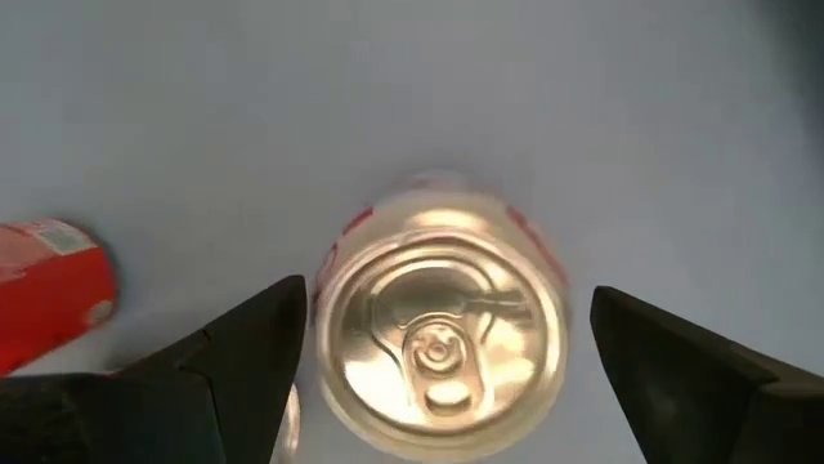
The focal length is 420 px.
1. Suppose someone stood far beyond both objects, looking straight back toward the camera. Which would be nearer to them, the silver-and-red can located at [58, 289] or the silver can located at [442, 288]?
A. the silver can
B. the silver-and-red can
B.
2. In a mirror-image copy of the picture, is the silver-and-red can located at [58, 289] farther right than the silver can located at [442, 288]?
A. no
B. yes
B.
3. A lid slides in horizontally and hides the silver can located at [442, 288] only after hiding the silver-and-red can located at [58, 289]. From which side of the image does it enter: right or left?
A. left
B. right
A.
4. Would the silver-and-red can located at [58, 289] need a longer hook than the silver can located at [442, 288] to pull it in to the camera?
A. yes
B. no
A.
